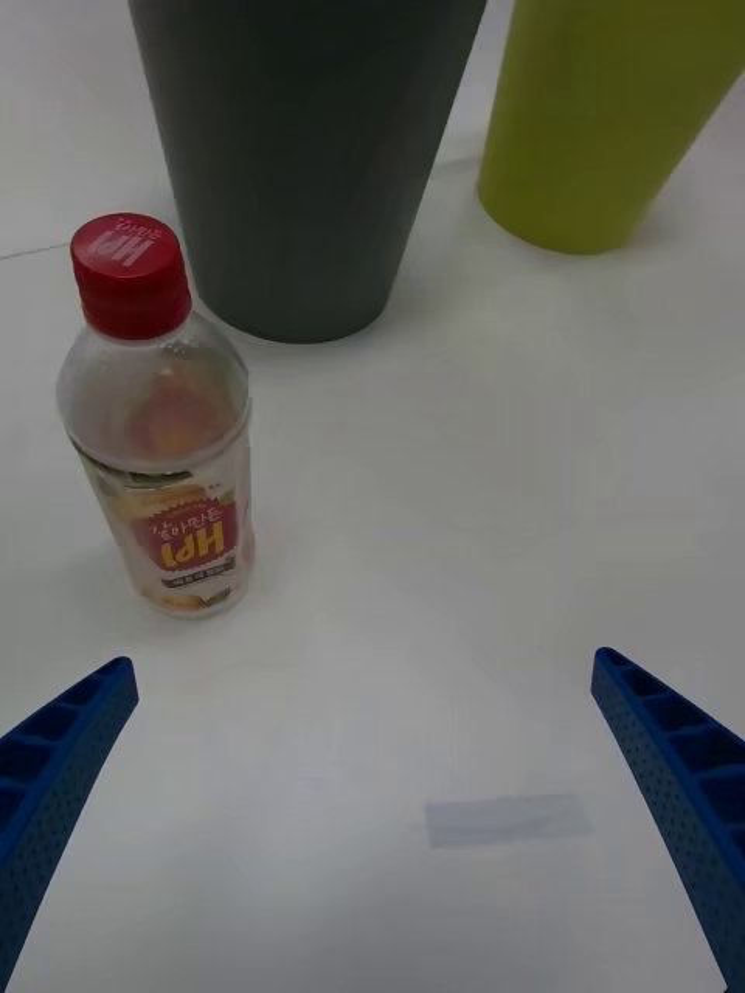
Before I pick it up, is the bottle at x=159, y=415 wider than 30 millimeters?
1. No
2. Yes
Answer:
2. Yes
